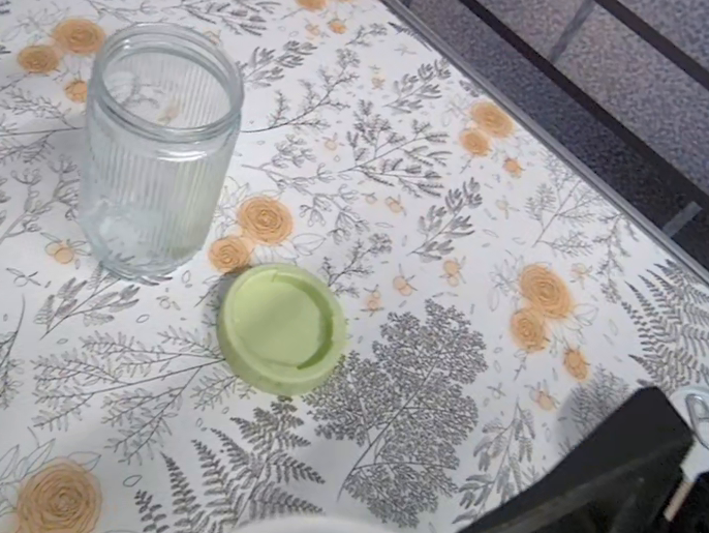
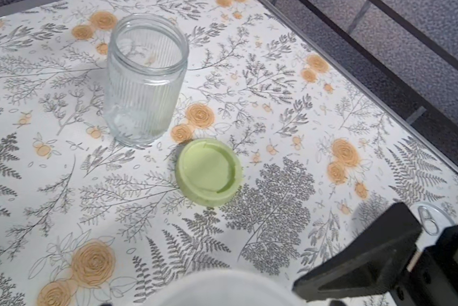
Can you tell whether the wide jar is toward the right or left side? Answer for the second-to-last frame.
left
